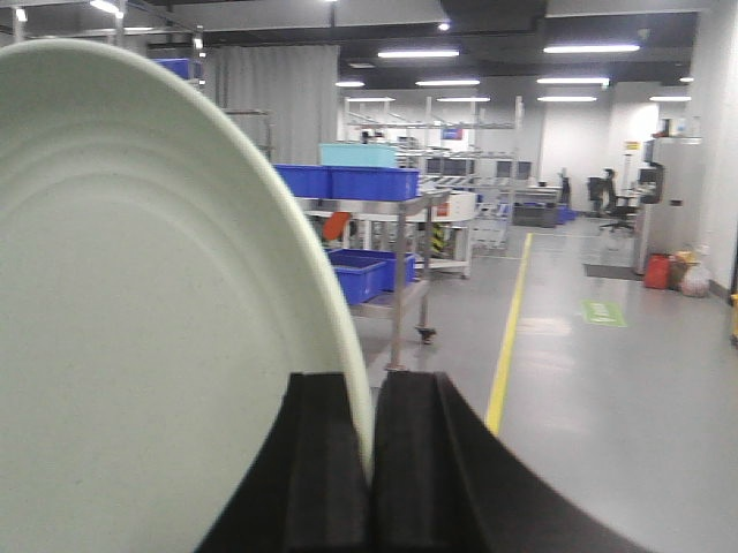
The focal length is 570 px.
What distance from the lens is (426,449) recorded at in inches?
3.64

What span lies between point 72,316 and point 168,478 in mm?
55

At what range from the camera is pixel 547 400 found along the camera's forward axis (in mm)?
2699

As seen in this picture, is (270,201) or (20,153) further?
(20,153)

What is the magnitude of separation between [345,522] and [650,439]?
2.654 metres

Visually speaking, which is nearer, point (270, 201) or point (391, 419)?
point (391, 419)

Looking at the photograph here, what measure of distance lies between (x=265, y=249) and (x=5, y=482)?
0.115 metres

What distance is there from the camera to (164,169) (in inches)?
6.04

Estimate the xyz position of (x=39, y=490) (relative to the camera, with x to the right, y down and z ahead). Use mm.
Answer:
(-99, 70, 172)

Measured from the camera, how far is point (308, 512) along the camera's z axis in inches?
3.08

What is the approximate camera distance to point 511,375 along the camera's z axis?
9.902ft

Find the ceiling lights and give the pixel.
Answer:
[414,53]

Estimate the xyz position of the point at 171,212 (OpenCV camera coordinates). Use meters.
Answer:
(-0.054, -0.012, 0.156)

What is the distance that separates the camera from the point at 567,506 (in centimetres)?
7.5

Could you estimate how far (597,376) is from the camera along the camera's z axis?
300.7cm

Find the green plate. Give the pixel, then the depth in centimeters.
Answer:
[150,323], 15.9 centimeters

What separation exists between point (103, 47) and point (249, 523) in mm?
120

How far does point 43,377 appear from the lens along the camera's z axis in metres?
0.173

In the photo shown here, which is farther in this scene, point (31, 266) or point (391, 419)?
point (31, 266)
